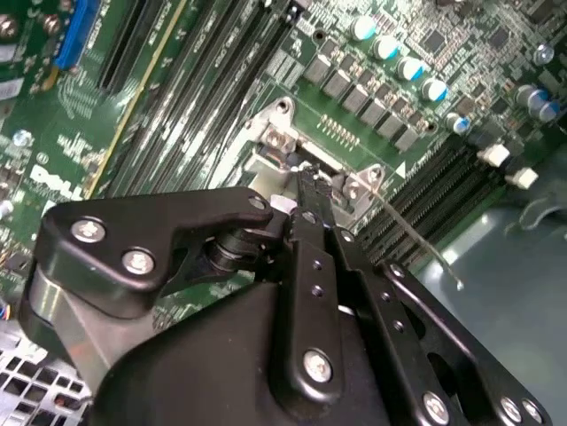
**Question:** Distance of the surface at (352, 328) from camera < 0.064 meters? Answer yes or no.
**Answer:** no

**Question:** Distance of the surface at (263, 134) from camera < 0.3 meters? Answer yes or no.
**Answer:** yes

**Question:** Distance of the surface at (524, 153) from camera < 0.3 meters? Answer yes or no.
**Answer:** yes

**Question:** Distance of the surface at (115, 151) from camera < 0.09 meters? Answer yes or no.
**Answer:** no

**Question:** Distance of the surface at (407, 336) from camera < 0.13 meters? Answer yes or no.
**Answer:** yes

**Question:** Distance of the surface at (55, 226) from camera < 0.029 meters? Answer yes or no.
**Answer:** no

